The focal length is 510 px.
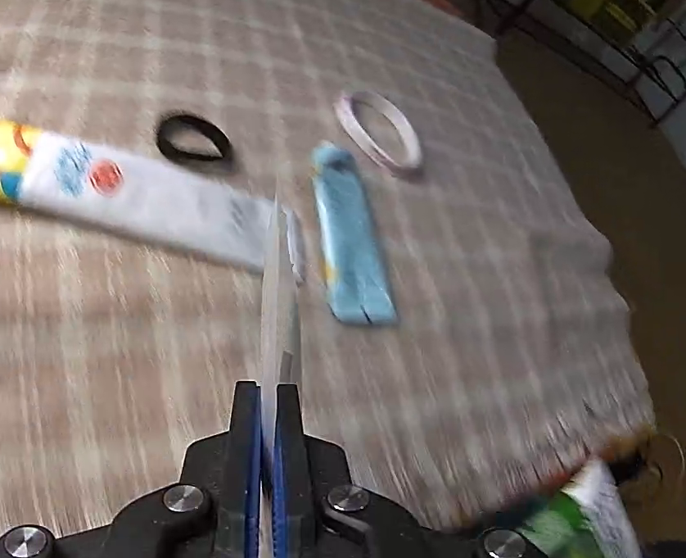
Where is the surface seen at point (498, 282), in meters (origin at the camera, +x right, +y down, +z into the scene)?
(0.108, 0.002, 0.341)

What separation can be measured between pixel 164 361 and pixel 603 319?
0.383 m

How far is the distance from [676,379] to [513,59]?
116.5 cm

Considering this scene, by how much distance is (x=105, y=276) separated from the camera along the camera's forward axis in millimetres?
196

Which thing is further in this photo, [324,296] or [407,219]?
[407,219]

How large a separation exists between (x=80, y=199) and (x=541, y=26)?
2.474m

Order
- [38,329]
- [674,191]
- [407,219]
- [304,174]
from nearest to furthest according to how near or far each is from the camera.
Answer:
[38,329]
[304,174]
[407,219]
[674,191]

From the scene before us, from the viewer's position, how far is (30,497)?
0.143m

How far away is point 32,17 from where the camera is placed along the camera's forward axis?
0.237 metres

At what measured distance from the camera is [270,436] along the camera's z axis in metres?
0.105

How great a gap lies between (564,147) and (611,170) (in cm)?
31.2

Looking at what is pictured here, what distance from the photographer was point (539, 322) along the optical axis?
0.349m

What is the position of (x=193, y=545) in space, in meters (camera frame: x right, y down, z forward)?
(-0.022, 0.043, 0.070)

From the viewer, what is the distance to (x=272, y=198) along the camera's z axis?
0.265 metres

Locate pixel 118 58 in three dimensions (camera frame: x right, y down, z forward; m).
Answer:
(-0.129, -0.132, 0.257)

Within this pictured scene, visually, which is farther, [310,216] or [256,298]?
[310,216]

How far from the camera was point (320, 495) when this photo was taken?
0.083m

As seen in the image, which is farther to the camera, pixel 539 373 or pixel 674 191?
pixel 674 191

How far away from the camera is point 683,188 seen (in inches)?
87.98

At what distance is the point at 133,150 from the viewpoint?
233 mm

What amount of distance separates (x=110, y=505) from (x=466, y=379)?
202 millimetres

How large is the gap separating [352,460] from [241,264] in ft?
0.347

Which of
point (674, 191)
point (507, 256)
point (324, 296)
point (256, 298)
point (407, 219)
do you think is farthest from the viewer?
point (674, 191)
